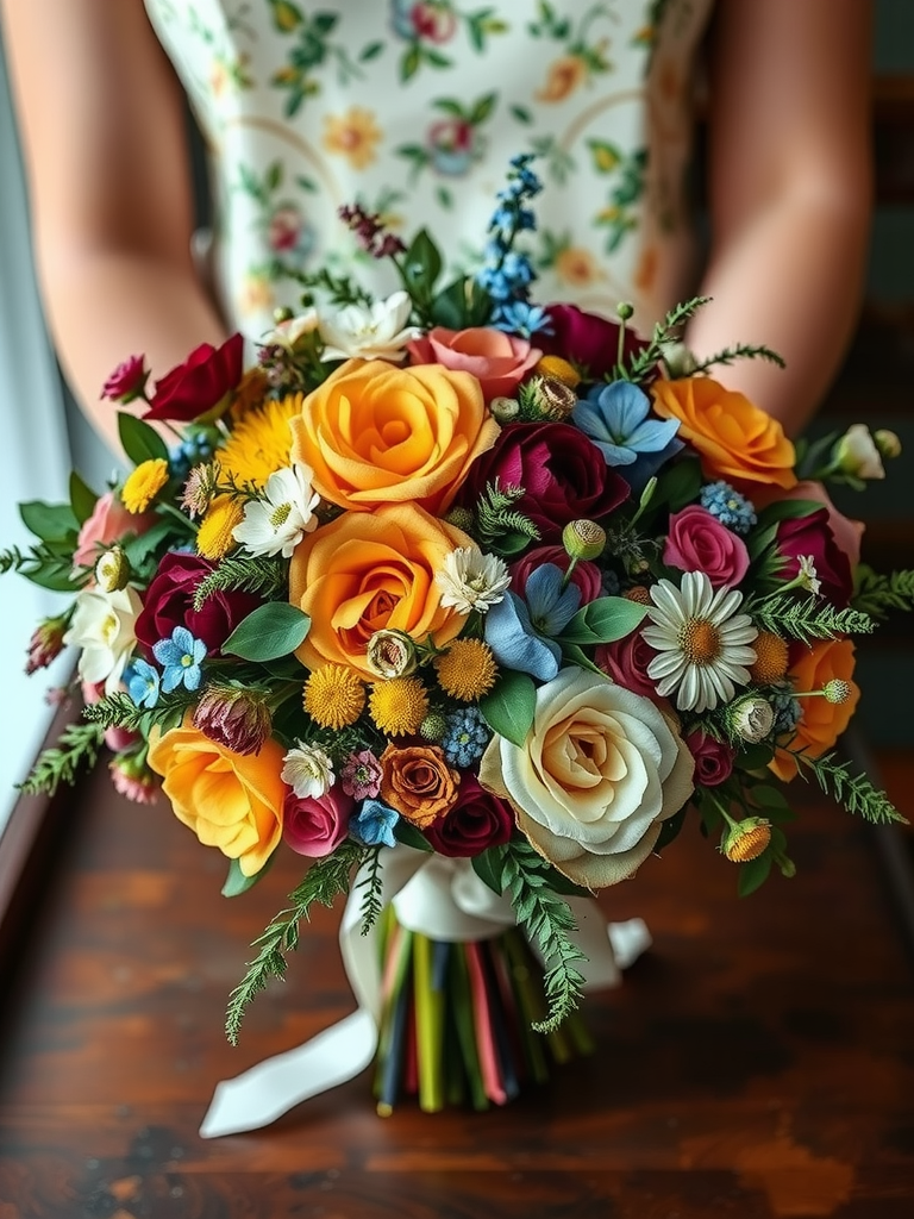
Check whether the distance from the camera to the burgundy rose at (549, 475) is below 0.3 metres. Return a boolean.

false

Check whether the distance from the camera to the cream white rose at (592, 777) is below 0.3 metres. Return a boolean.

false

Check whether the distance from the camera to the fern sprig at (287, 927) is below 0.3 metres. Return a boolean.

false

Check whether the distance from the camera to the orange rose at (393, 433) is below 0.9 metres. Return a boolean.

true

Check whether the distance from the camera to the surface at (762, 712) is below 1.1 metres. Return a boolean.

true

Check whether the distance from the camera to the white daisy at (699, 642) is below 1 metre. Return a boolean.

true

